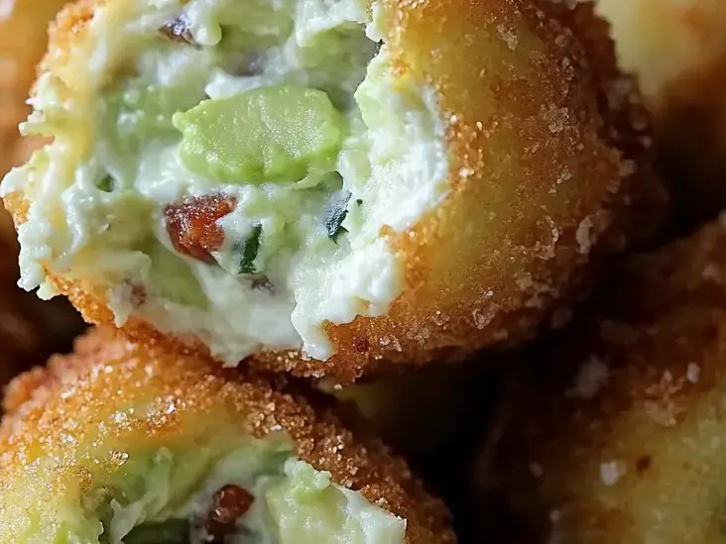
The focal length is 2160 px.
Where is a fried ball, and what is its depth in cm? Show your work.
Pixel: (326, 141)
Endpoints: (27, 131), (646, 141)
Apparent size = √((646 − 27)² + (141 − 131)²) = 619 px
Real size ≈ 4.6 cm
Distance from the camera = focal length × real size / apparent size = 2160 × 4.6 / 619 = 16.1 cm
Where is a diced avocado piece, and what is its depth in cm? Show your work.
Pixel: (262, 136)
Endpoints: (181, 144), (343, 130)
Apparent size = √((343 − 181)² + (144 − 130)²) = 163 px
Real size ≈ 1.2 cm
Distance from the camera = focal length × real size / apparent size = 2160 × 1.2 / 163 = 15.9 cm
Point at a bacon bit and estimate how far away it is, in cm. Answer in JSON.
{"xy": [198, 225], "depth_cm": 15.9}
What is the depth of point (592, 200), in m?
0.166
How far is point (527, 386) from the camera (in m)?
0.184
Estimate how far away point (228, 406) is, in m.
0.161
